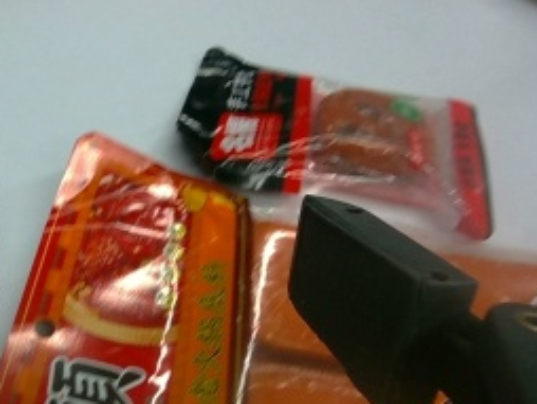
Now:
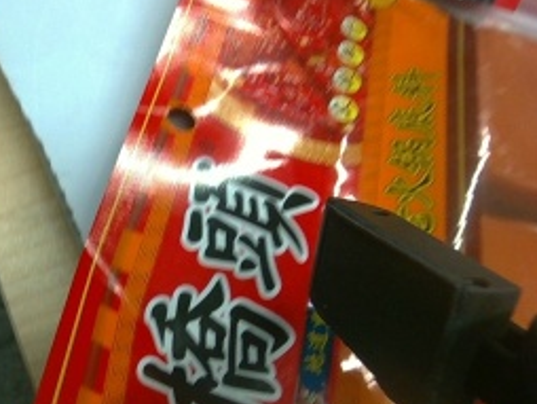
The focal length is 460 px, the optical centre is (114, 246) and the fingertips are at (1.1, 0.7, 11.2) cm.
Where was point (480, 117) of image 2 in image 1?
[254, 296]
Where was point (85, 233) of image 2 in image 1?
out of view
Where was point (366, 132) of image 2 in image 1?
[182, 314]
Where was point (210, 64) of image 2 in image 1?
[65, 282]
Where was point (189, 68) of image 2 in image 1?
[49, 290]
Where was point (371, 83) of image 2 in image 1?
[187, 274]
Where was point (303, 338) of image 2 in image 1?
out of view
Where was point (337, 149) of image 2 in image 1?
[161, 331]
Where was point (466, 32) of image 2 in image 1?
[248, 226]
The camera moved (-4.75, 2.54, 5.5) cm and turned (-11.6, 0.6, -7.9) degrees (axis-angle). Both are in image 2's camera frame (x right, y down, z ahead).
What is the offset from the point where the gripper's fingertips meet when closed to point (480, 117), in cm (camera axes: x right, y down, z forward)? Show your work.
In image 1: (254, 296)
Lens distortion: small
Corrected for the turn = (254, 296) rotated by (11.6, -0.6, 7.9) degrees = (246, 221)
Shift in x = 246 - 480 = -234 px
Pixels from centre = 246 - 114 = 132 px
Depth = (focal length × move right - pixels from centre × move ahead) / shift = (460 × (-4.75) - 132 × 5.5) / (-234) = (-2185 - 726) / (-234) = -2911 / (-234) = 12.4 cm
Right of the camera = (x - centre x) × depth / focal length = (480 - 114) × 12.4 / 460 = 9.9 cm
Down from the camera = (y - centre y) × depth / focal length = (117 - 246) × 12.4 / 460 = -3.5 cm
Offset = (right, down, depth) - fingertips = (9.9, -3.5, 12.4) - (1.1, 0.7, 11.2) = (8.8, -4.2, 1.2) cm
Between the fingers? no
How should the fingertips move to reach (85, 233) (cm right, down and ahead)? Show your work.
In image 1: out of view, so can't triangulate
Depth by eye ≈ 11.9 cm
Right of the camera = (x - centre x) × depth / focal length = (85 - 114) × 11.9 / 460 = -0.8 cm
Down from the camera = (y - centre y) × depth / focal length = (233 - 246) × 11.9 / 460 = -0.3 cm
Offset = (right, down, depth) - fingertips = (-0.8, -0.3, 11.9) - (1.1, 0.7, 11.2) = (-1.9, -1.0, 0.7) cm
Between the fingers? maybe
